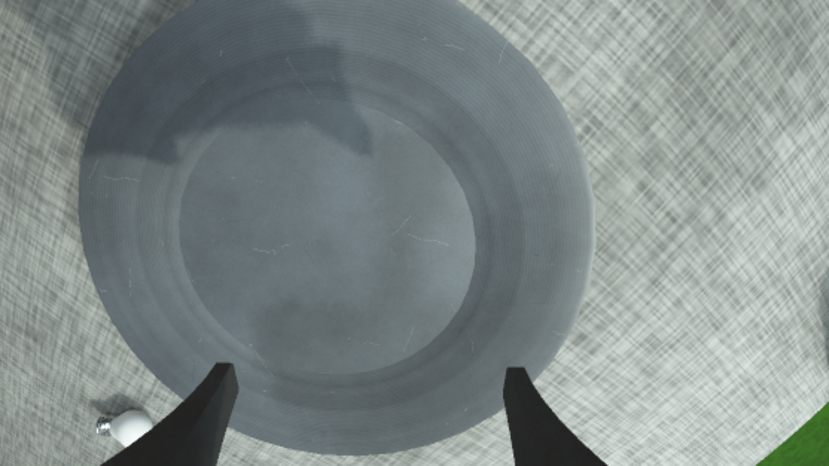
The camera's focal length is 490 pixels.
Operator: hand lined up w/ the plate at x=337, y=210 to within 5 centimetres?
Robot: yes
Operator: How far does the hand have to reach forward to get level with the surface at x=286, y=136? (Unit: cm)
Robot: around 10.0 centimetres
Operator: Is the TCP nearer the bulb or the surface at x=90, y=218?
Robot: the surface at x=90, y=218
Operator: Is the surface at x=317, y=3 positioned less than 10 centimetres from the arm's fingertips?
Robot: no
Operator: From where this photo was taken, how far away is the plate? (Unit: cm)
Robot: around 22.0 centimetres
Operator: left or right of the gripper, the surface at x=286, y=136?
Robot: left
